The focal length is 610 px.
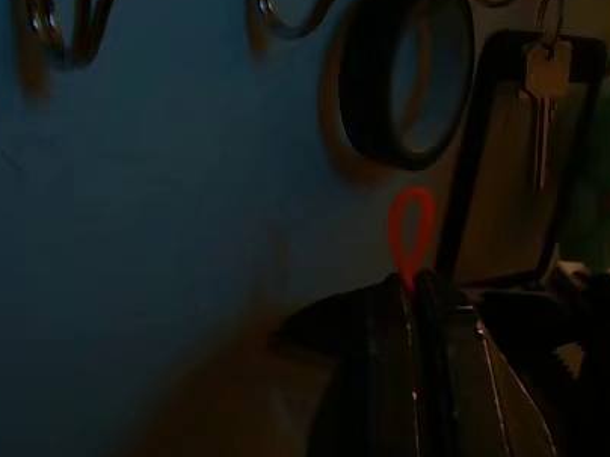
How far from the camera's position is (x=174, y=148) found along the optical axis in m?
0.119

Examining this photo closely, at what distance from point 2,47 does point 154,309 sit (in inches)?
2.40

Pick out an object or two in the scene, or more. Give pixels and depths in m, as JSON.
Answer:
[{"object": "silver key", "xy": [544, 106], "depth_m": 0.211}]

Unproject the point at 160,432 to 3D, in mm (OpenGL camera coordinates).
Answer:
(-34, -48, -147)

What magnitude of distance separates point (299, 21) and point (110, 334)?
7.6 centimetres

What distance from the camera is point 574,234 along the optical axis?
0.266 m

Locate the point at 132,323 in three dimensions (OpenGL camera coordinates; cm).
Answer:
(-3.5, -2.0, -12.9)

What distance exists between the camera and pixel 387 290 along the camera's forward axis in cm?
9.9

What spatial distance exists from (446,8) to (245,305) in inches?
3.46

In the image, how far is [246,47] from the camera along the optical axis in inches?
4.80

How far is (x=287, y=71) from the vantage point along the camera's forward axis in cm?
13.3

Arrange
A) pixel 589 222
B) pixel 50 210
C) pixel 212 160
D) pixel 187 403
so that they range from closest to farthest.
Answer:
pixel 50 210
pixel 212 160
pixel 187 403
pixel 589 222

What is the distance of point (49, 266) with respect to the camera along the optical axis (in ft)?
0.361

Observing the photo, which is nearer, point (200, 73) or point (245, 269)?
point (200, 73)

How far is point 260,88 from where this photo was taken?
0.424 ft

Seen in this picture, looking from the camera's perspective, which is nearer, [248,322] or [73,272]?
[73,272]

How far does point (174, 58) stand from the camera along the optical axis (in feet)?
0.364

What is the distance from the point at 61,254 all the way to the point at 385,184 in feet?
0.313
